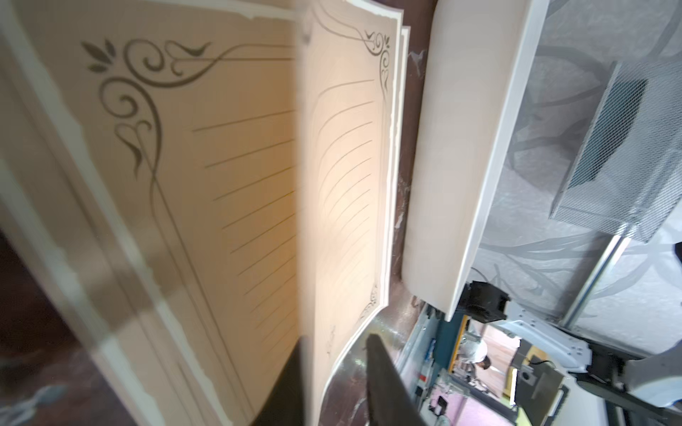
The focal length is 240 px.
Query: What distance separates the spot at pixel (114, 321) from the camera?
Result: 7.4 cm
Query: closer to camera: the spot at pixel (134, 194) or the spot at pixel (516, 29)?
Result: the spot at pixel (134, 194)
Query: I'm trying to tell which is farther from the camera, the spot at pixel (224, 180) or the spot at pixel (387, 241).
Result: the spot at pixel (387, 241)
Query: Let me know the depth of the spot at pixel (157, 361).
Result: 8.8 cm
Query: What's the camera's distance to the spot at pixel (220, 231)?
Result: 9.5 cm
